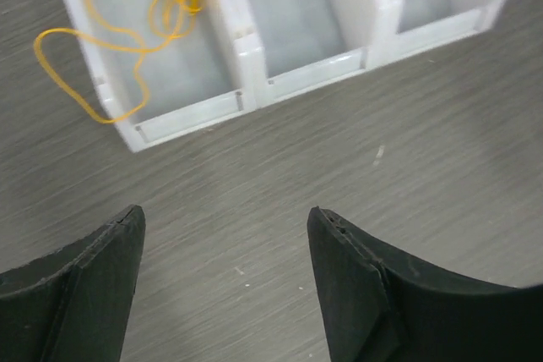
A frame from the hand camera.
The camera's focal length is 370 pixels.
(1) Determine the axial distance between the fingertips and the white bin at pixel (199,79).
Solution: 21.6 cm.
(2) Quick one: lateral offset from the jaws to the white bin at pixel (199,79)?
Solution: 3.4 cm left.
